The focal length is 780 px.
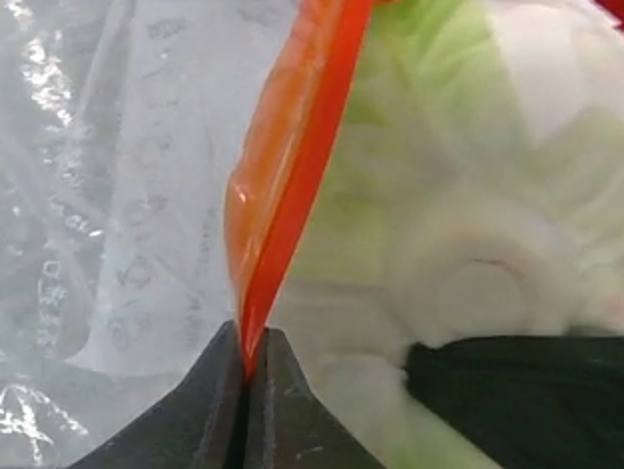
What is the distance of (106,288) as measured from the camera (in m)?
0.301

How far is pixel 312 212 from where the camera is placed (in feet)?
0.507

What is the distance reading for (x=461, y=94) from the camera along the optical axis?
0.487 feet

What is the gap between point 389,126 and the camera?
15.1cm

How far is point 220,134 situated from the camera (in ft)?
1.006

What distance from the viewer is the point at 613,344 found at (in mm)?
132

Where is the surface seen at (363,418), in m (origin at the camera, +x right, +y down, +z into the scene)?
(0.010, 0.037, 0.156)

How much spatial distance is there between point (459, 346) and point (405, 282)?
16 millimetres

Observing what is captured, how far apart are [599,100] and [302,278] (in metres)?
0.066

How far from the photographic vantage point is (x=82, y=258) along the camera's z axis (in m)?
0.296

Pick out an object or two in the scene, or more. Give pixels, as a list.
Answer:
- zipper [302,106]

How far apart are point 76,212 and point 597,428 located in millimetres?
216

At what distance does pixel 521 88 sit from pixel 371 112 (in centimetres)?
2.8

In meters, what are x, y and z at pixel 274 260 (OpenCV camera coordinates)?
(-0.007, 0.005, 0.139)

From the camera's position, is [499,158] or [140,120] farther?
[140,120]

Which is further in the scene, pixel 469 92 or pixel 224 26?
pixel 224 26

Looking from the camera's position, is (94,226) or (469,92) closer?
(469,92)

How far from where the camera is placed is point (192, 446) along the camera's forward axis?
8.6 centimetres
